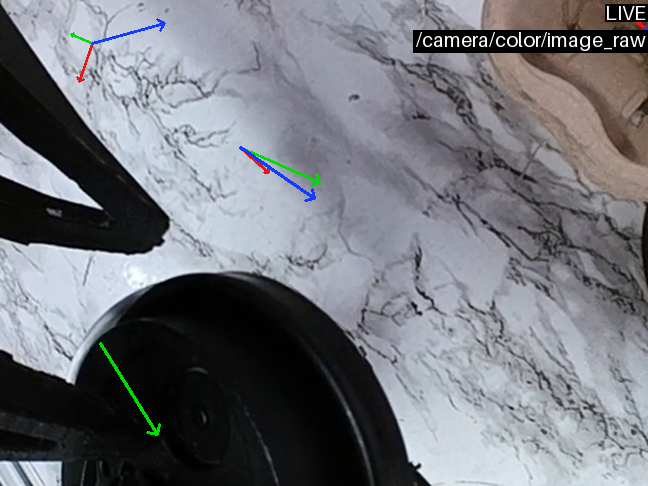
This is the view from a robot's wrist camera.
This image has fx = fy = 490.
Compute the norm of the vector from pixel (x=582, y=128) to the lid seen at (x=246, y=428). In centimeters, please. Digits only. 14.1
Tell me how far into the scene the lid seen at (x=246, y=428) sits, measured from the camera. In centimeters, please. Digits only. 7.2
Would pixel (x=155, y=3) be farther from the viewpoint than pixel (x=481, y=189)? Yes
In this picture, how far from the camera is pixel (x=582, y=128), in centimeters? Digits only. 14.7
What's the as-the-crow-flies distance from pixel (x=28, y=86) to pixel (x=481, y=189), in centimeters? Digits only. 17.7
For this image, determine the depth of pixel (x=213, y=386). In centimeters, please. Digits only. 7.8
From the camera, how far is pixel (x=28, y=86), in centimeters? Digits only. 8.6
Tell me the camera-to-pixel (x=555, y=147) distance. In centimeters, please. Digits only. 20.1
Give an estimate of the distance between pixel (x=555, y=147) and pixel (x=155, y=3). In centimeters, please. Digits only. 22.8
